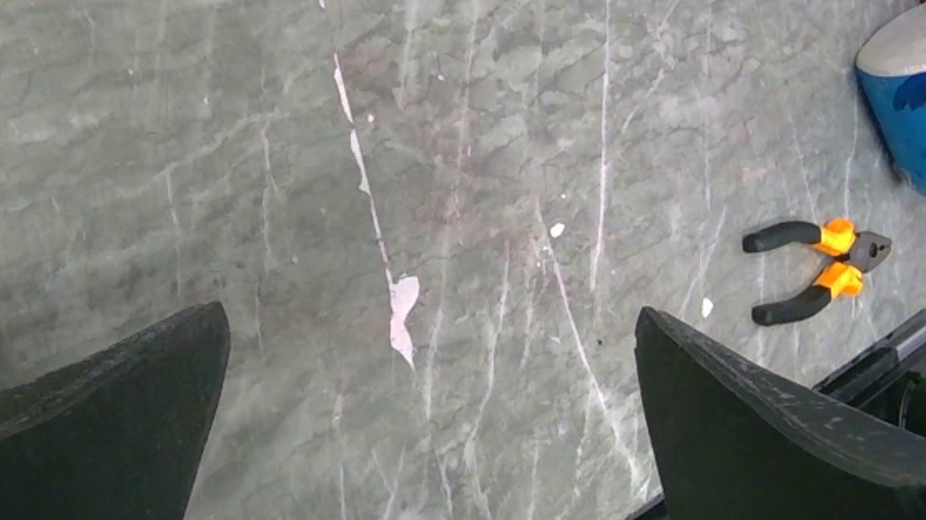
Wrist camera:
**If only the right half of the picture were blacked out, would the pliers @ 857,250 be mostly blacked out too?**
yes

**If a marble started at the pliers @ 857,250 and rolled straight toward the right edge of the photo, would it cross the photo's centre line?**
no

